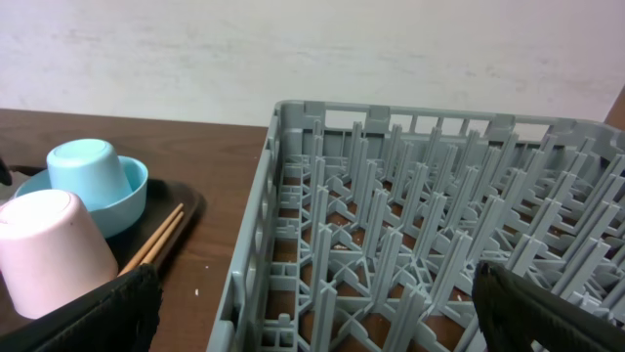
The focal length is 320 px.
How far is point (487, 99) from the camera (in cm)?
54.9
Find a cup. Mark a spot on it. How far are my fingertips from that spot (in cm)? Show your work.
Where the fingertips would meet: at (309, 291), depth: about 9.5 cm
Cup: at (85, 169), depth: about 29.2 cm
Forward = object depth - fingertip depth = 29.2 - 9.5 = 19.7 cm
Right of the fingertips: about -20.8 cm
Down from the fingertips: about -4.0 cm
Distance = sqrt(forward^2 + right^2 + down^2) = sqrt(19.7^2 + (-20.8)^2 + (-4.0)^2) = 28.9 cm
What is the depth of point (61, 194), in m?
0.249
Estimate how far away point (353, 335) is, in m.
0.240
